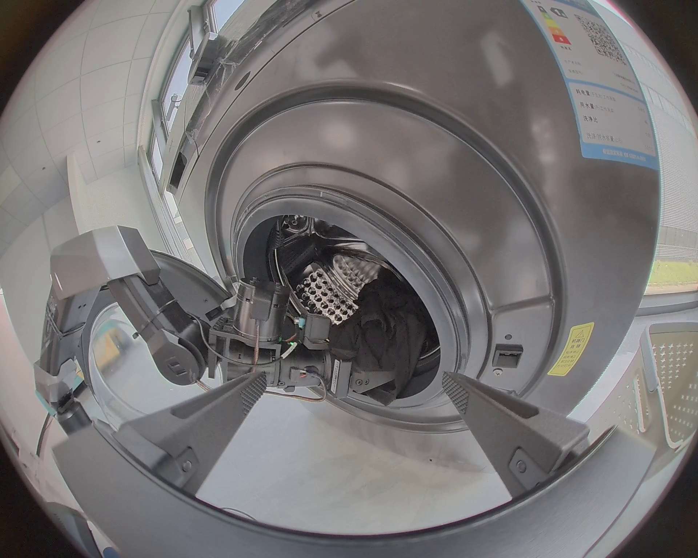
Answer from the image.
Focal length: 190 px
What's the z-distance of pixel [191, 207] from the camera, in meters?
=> 0.242
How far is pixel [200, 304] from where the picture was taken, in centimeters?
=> 26.3
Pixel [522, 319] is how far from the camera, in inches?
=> 3.7
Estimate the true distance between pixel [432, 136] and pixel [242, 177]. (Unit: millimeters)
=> 167
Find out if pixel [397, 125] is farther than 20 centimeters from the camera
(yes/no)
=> no
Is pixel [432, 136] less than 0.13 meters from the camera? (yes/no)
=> yes
